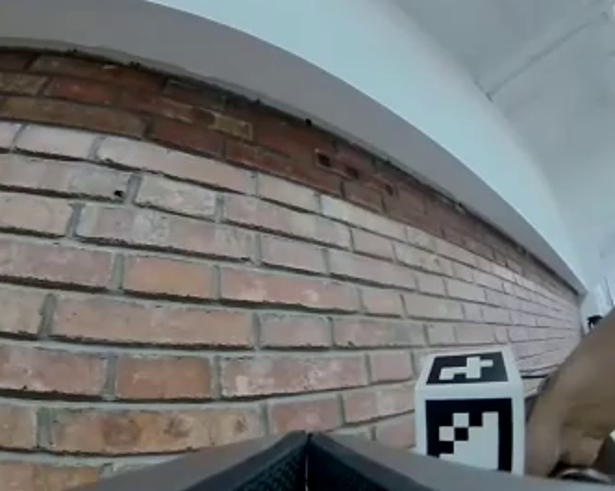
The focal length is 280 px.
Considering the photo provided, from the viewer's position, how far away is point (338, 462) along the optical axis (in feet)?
0.25

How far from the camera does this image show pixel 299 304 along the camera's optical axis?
40.5 centimetres

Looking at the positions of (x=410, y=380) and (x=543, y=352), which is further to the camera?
(x=543, y=352)

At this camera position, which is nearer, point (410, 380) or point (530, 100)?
point (410, 380)

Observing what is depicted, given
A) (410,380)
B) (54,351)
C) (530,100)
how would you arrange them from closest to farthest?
1. (54,351)
2. (410,380)
3. (530,100)

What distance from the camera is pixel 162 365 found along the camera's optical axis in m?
0.27

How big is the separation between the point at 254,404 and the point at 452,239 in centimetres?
73.0

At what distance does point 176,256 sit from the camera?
34.1 cm

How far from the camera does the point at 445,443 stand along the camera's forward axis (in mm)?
136

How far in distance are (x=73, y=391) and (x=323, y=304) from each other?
1.145ft

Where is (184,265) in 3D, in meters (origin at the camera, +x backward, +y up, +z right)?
(-0.338, -0.023, -0.156)

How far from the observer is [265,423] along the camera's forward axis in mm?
299

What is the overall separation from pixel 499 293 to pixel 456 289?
1.083 ft

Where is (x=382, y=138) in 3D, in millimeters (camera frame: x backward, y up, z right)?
(-614, 244, 166)

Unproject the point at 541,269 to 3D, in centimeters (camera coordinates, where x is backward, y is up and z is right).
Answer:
(-141.8, -9.3, 142.5)

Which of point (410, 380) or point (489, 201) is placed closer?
point (410, 380)

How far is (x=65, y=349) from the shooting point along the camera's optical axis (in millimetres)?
225

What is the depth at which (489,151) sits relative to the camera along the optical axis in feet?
3.30

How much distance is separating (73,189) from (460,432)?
18.42 inches

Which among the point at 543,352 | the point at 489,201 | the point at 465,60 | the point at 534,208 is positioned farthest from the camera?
the point at 465,60

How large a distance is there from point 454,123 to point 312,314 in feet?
2.65

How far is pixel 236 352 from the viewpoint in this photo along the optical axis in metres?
0.32

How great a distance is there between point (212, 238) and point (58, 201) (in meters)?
0.21
